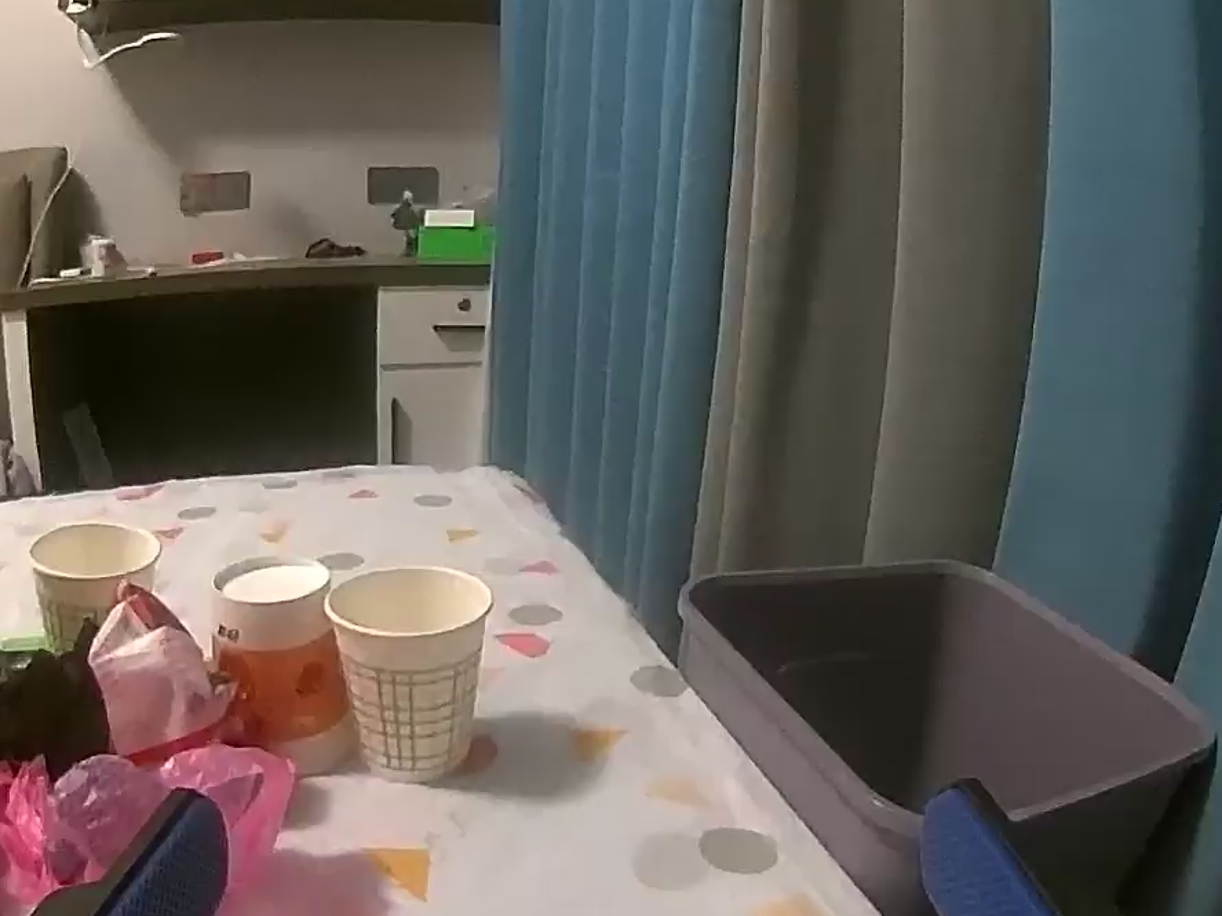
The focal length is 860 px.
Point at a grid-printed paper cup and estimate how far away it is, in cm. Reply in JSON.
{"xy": [416, 675], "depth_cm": 33.1}
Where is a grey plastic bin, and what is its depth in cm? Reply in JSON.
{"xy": [960, 682], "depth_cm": 50.8}
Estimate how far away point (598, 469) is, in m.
0.972
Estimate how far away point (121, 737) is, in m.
0.298
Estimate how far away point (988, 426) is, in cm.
48.7
